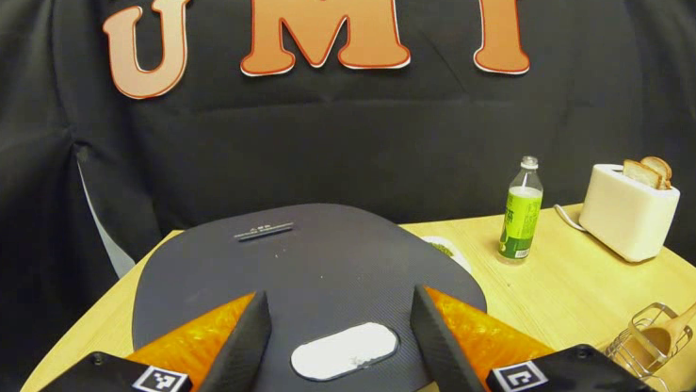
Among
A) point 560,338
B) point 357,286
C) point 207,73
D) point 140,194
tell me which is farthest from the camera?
point 140,194

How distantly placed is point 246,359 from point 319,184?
62.2 cm

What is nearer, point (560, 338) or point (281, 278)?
point (281, 278)

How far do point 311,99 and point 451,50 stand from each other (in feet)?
1.147

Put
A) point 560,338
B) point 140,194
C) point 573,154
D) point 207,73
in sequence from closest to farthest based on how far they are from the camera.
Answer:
point 560,338 → point 207,73 → point 573,154 → point 140,194

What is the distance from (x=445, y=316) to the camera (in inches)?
4.83

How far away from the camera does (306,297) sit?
0.580ft

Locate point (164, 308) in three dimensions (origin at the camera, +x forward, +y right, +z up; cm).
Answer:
(15.6, -11.7, -8.5)

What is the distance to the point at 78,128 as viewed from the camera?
0.652 m

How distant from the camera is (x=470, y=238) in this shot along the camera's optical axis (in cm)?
61.2

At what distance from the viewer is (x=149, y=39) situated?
1.816ft

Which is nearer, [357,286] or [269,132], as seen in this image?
[357,286]

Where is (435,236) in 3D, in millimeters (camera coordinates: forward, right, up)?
(626, 189, -99)

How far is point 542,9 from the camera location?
51.9cm

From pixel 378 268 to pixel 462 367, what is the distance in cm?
12.4

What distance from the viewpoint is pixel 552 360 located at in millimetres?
69

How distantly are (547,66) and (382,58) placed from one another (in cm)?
44.7

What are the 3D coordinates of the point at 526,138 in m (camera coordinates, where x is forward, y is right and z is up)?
(0.666, 0.461, 0.158)

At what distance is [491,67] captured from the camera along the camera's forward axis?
0.596 m

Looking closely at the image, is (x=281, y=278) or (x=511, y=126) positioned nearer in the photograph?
(x=281, y=278)

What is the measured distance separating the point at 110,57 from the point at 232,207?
630mm

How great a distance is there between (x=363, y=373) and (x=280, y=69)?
651 mm

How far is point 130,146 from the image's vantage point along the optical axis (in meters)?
0.763
